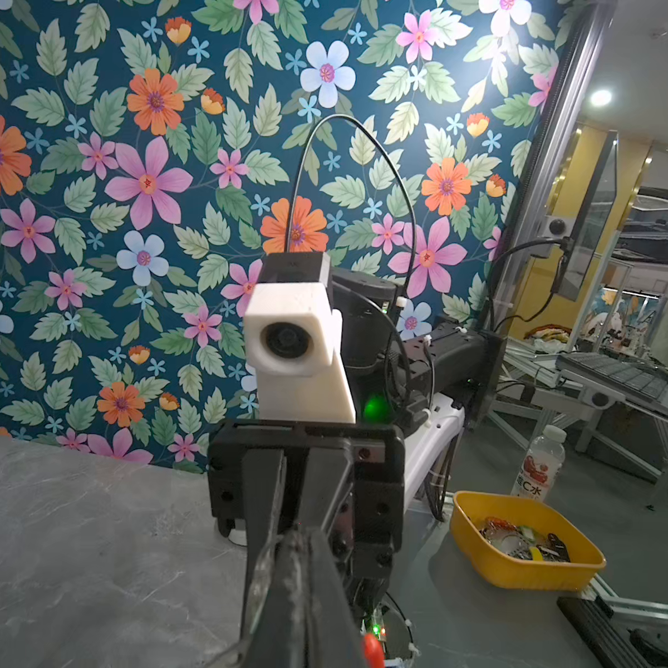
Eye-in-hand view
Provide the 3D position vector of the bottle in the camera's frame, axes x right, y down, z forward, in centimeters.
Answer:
50.6, 23.3, 78.9
